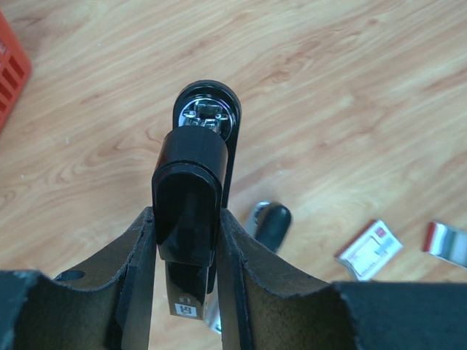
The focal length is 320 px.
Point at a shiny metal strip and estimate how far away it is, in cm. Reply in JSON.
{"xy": [459, 247], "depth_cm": 36.6}
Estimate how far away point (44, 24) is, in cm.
38.6
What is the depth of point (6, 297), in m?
0.032
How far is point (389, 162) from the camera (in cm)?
38.2
